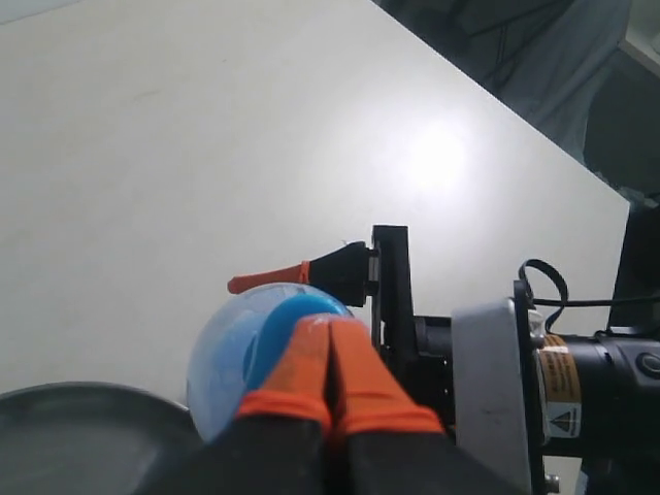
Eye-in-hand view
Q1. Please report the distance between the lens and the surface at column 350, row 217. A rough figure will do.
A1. It's 0.55 m away.

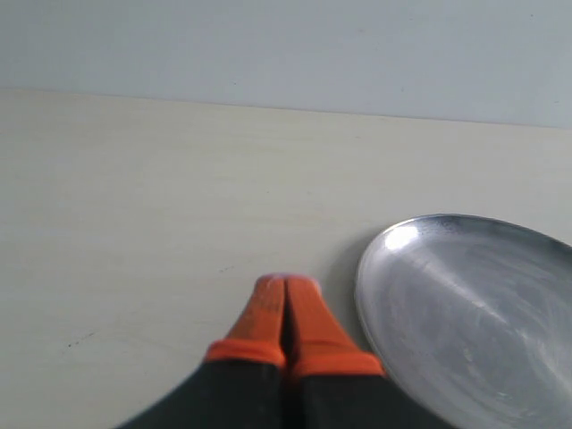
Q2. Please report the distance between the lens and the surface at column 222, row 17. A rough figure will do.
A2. It's 0.61 m away.

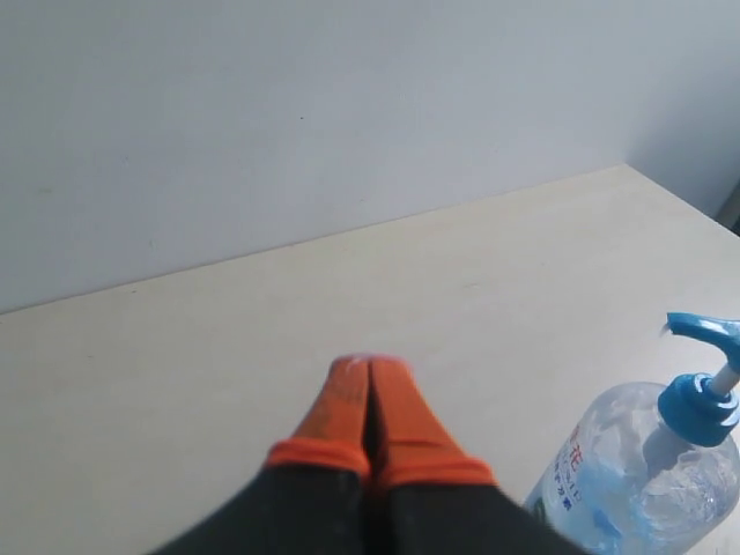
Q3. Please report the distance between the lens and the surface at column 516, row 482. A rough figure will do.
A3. It's 0.49 m away.

